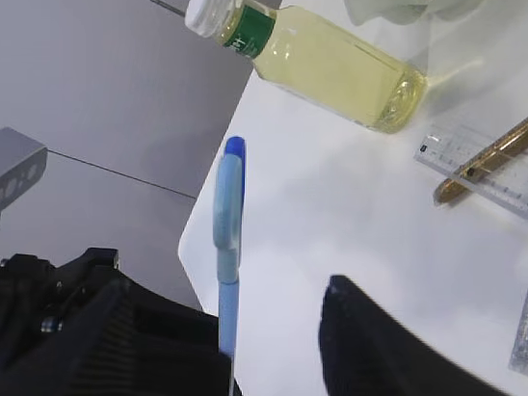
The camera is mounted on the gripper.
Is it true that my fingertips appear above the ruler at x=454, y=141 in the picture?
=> no
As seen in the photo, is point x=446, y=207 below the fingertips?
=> no
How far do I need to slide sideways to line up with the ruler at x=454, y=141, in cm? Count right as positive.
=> 17.6
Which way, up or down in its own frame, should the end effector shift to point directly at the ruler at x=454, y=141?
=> down
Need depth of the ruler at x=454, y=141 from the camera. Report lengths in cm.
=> 35.5
